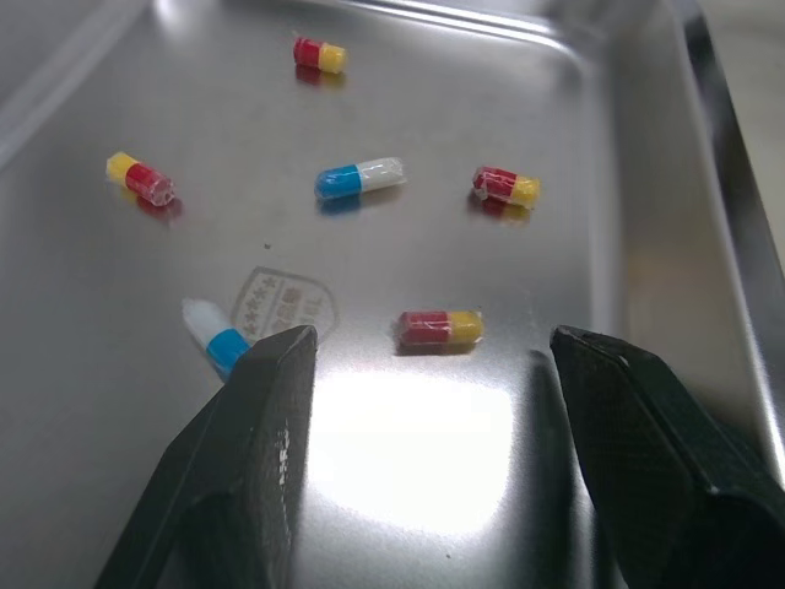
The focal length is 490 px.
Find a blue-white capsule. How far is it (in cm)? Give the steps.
Position in the image: (350, 180)
Edges: (315, 188), (402, 169)
Span in pixels = √((402 − 315)² + (188 − 169)²) = 89 px
Actual span ≈ 2.4 cm
Depth = focal length × actual span / span in pixels = 490 × 2.4 / 89 = 13.2 cm
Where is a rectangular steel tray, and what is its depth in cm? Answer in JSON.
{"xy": [445, 484], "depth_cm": 9.2}
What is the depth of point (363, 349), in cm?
10.6
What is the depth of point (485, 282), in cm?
11.8
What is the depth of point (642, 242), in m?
0.119
